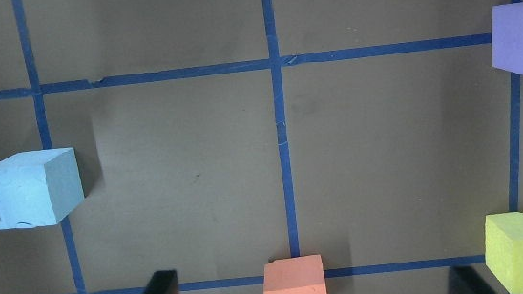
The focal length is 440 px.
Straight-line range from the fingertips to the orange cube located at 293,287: 29.0 cm.
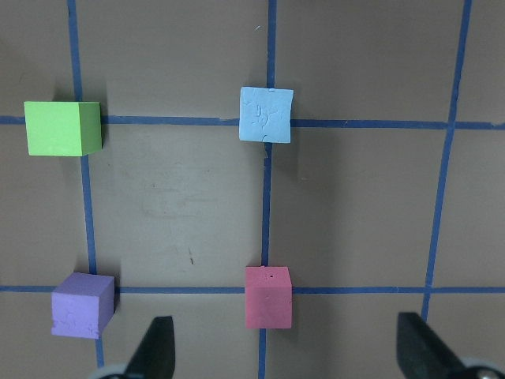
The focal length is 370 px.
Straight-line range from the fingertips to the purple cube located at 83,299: 38.0 cm.
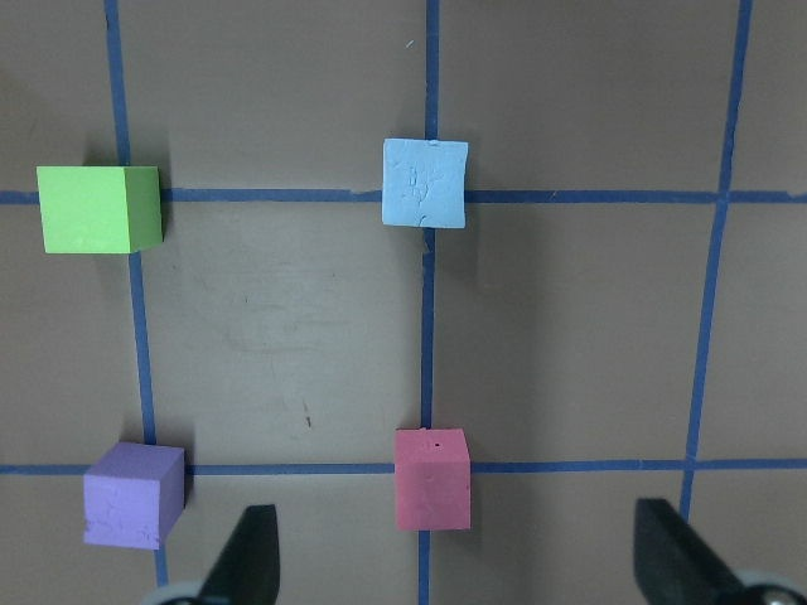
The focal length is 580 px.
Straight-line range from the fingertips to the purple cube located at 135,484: 37.6 cm.
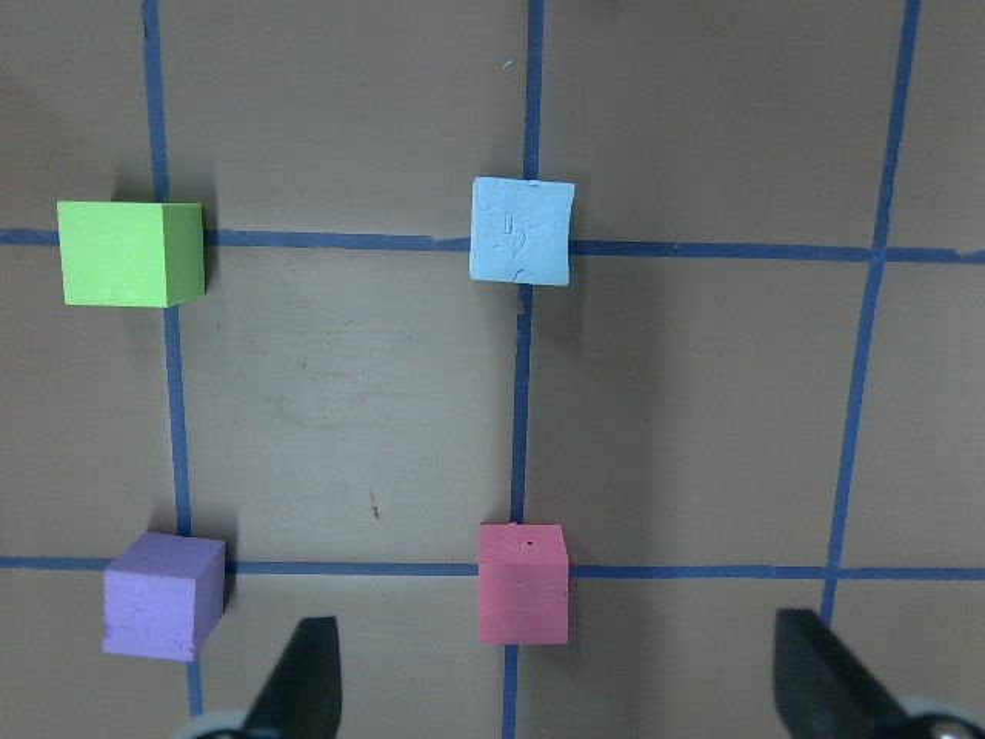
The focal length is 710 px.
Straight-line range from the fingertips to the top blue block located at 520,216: 29.8 cm.
